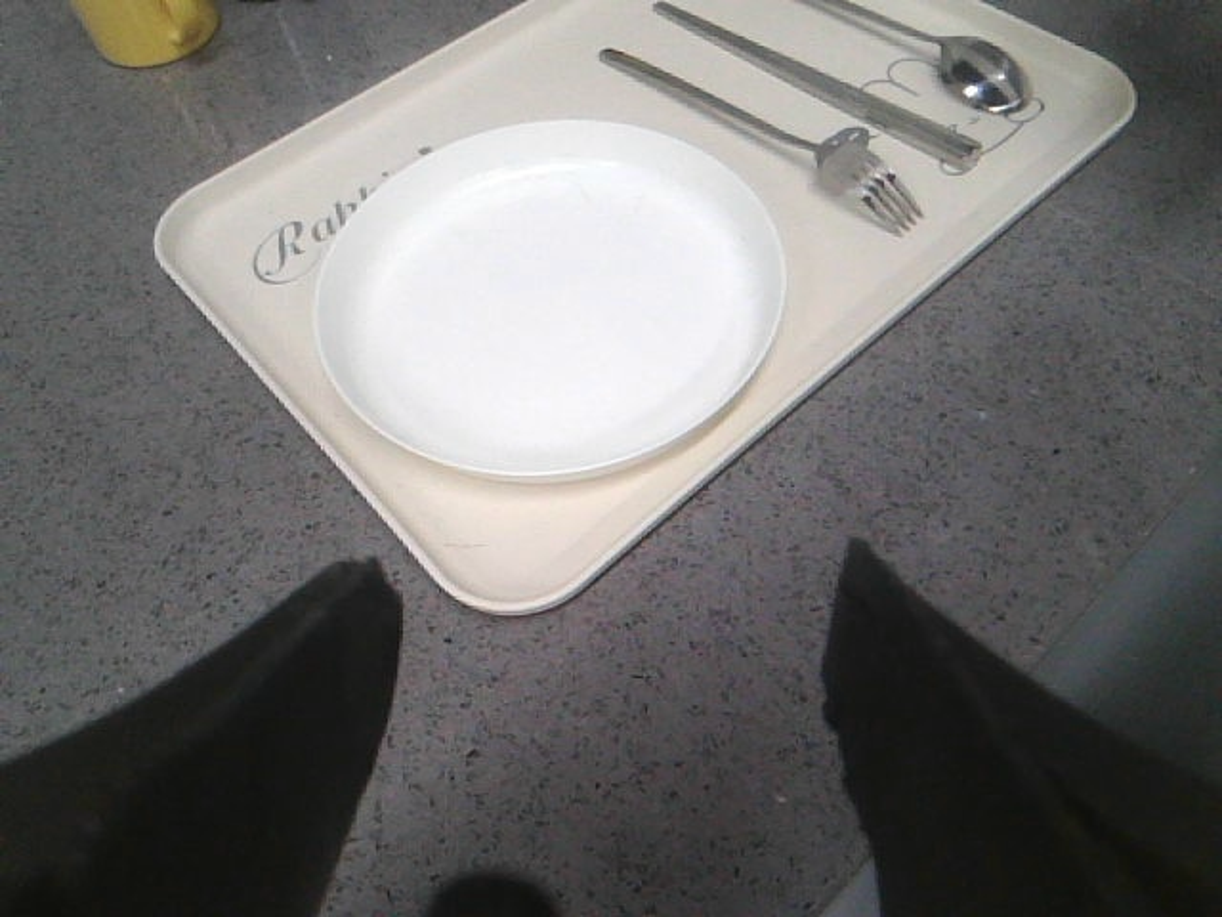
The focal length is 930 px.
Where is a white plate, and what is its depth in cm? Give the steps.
Location: (554, 295)
Opposite edges: (317, 299), (783, 299)
Size in pixels = 783 - 317 = 466 px
Physical size ~ 18.0 cm
Depth = focal length * physical size / size in pixels = 930 * 18.0 / 466 = 35.9 cm
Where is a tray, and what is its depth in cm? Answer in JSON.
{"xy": [510, 549], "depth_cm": 32.1}
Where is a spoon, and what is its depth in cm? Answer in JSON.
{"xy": [990, 81], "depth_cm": 43.3}
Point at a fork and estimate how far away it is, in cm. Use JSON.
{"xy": [850, 170], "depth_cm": 39.9}
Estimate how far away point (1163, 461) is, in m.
0.326
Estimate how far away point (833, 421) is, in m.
0.344
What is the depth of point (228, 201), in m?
0.427
